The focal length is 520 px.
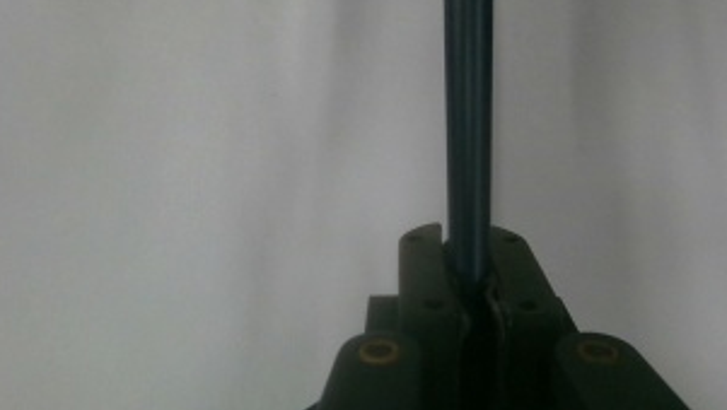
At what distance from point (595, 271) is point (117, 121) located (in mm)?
147

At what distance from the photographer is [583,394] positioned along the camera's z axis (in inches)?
2.31

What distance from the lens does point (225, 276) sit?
14.5cm

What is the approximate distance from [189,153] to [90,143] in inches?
1.13

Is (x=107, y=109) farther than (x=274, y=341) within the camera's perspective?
Yes

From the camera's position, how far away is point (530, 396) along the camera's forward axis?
72mm

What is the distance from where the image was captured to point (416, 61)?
17.1 cm

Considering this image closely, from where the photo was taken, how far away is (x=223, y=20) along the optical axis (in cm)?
17.6

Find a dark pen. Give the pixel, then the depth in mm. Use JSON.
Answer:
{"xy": [469, 129], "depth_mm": 76}

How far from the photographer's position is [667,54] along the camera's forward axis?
17.2 cm

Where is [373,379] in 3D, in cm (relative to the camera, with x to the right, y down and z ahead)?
(0.1, 2.2, 6.3)

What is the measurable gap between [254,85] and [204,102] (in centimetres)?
1.6

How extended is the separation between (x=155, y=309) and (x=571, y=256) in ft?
0.380

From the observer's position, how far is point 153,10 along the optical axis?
177 mm

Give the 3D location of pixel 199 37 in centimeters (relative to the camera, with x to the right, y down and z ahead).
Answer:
(-5.2, -5.3, 17.3)

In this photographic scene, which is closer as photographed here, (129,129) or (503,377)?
(503,377)

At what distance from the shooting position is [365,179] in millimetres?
156

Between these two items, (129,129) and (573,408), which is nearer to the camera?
(573,408)
